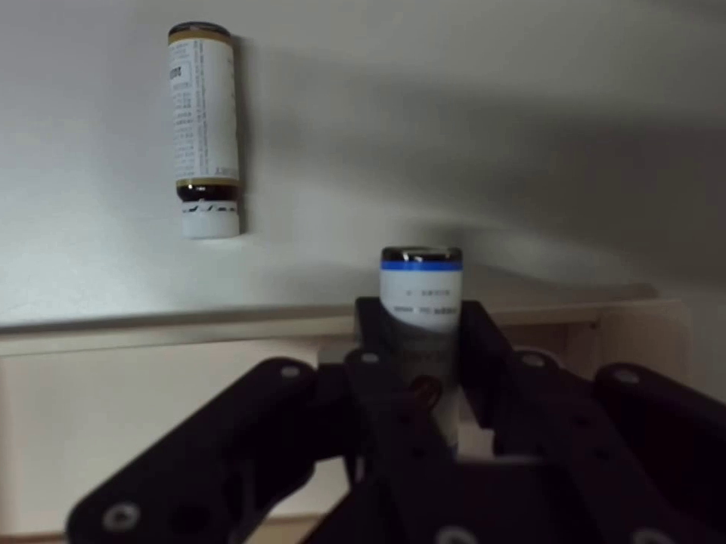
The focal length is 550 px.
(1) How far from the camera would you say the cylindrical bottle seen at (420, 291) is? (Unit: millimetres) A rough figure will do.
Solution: 154 millimeters
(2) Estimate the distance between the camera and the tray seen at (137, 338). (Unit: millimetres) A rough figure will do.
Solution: 189 millimeters
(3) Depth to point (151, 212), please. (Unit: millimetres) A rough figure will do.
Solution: 212 millimeters
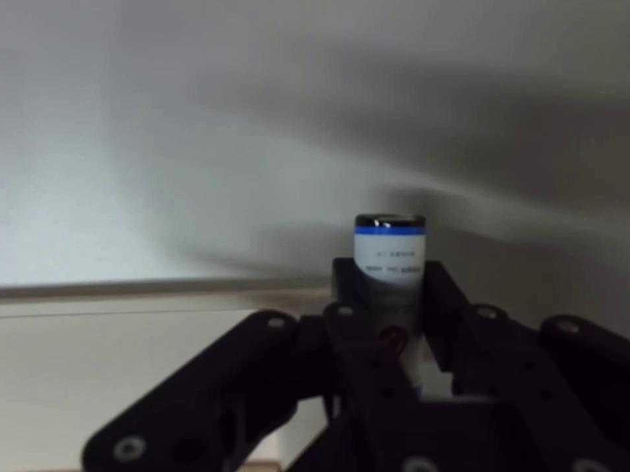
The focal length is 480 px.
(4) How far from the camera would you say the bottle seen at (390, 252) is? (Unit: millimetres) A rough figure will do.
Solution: 156 millimeters
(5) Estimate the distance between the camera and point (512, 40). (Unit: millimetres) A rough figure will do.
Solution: 226 millimeters
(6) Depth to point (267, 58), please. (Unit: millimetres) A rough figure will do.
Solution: 214 millimeters
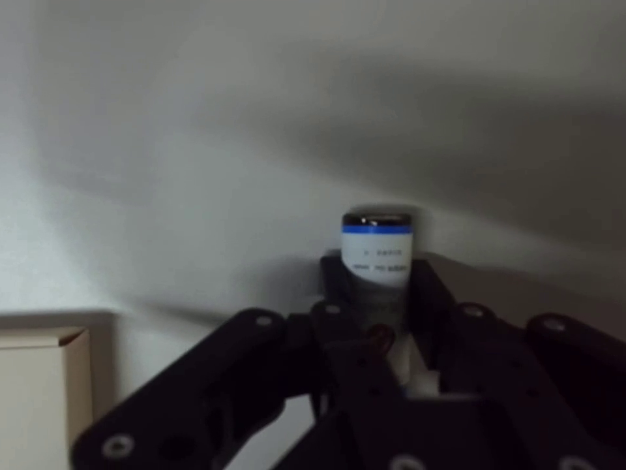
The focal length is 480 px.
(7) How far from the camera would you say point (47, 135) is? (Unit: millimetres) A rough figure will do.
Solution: 159 millimeters
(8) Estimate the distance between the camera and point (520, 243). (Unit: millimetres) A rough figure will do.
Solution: 177 millimeters
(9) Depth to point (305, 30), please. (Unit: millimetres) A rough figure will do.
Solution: 167 millimeters
